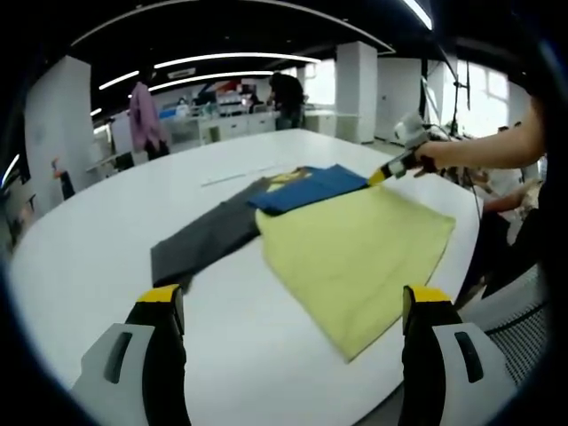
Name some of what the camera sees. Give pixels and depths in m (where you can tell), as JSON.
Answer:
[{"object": "grey mesh chair", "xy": [524, 328]}, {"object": "seated person", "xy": [508, 202]}, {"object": "blue sleeve", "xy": [306, 186], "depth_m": 0.443}, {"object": "grey sleeve", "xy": [200, 240], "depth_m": 0.286}, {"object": "white table", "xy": [80, 258]}]

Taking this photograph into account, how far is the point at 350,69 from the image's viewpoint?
10.722ft

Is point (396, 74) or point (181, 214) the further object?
point (396, 74)

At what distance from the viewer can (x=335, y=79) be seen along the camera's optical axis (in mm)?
4154

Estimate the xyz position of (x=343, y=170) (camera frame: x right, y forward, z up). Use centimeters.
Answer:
(14.8, 52.1, 11.0)

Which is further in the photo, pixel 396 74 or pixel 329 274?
pixel 396 74

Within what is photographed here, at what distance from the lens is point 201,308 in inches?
7.28

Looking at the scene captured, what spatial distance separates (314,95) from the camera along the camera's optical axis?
16.208ft

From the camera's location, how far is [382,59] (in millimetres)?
3266

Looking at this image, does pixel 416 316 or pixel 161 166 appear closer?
pixel 416 316

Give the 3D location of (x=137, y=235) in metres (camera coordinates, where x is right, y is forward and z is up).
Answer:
(-0.320, 0.289, -0.055)

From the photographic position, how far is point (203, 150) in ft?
2.760

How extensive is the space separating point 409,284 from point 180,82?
22.024 ft

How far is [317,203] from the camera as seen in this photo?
1.253 feet

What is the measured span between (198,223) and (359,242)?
0.291 m

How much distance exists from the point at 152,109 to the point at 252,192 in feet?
5.240

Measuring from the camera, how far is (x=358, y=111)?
11.850ft

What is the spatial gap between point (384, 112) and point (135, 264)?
525.1 centimetres
